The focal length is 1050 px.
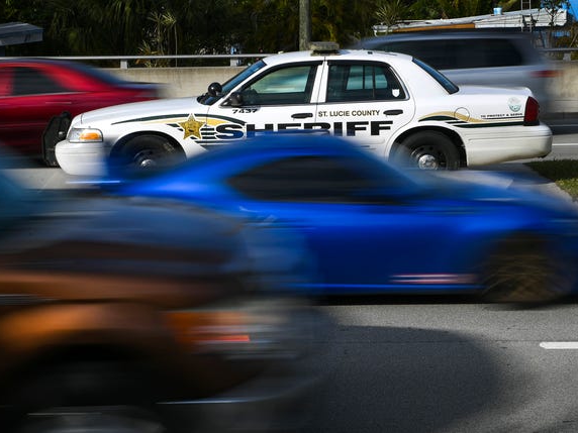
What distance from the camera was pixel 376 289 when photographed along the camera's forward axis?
7.09 m

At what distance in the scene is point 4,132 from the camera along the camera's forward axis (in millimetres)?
14207

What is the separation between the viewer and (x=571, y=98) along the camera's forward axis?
21854 mm

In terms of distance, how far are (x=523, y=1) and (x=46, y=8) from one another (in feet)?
74.5

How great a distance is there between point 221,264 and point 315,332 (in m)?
0.82

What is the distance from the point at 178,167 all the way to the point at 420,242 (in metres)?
1.77

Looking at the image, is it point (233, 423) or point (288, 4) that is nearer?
point (233, 423)

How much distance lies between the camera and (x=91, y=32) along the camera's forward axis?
1109 inches

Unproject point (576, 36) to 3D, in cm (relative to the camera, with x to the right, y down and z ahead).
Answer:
(742, -464, 2709)

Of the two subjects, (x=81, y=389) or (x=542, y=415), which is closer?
(x=81, y=389)

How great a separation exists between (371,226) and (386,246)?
172 millimetres

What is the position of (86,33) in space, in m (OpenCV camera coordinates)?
(-5.44, -4.91, 28.19)

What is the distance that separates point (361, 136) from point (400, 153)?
499 mm

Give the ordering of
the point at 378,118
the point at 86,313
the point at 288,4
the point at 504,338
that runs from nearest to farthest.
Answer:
1. the point at 86,313
2. the point at 504,338
3. the point at 378,118
4. the point at 288,4

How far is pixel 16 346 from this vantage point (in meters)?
3.76

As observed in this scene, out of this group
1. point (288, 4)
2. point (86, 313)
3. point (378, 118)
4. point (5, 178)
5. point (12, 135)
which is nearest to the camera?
point (86, 313)

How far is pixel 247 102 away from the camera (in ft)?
38.0

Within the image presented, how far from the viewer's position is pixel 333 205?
7.11 meters

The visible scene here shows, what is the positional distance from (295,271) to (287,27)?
86.4 ft

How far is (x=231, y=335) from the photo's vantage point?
393 centimetres

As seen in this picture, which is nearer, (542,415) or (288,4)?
(542,415)

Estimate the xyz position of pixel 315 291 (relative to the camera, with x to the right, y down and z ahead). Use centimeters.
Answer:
(18, 50, 705)

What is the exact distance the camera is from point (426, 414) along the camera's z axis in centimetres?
524
